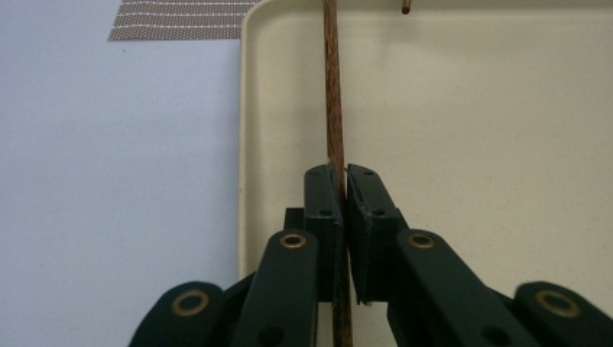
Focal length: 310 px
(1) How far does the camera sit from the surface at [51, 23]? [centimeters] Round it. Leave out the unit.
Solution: 18
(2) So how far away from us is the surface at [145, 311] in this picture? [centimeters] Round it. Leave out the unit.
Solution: 10
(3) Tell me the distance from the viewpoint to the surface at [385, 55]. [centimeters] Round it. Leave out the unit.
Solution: 18
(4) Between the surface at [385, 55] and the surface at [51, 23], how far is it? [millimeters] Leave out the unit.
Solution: 195
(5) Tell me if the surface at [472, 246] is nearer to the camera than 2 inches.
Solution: No.
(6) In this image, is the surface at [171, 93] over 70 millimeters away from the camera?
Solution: Yes.
